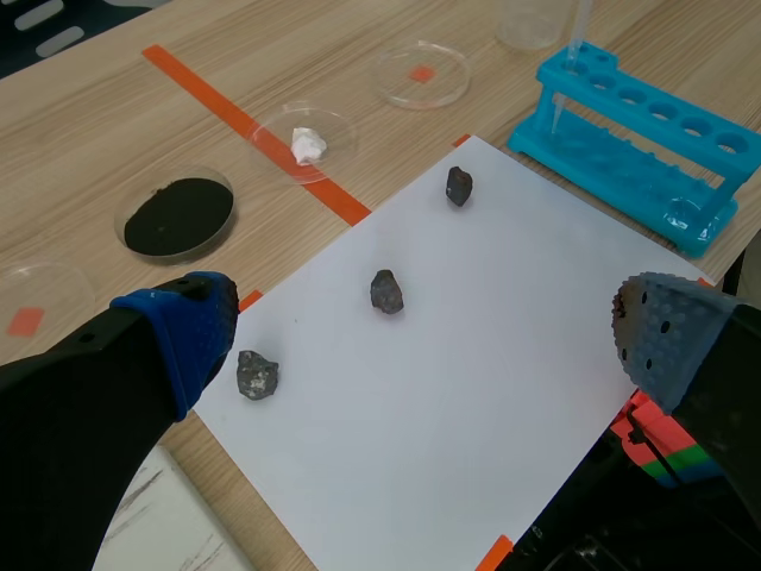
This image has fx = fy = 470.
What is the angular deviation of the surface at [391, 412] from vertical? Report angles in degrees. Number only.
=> 90
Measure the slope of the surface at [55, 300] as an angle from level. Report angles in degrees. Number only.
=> 0
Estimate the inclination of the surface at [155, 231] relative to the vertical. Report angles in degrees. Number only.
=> 88
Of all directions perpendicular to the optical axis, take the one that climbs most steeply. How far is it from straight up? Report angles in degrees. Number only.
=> 58
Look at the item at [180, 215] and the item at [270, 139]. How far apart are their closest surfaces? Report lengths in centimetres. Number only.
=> 3
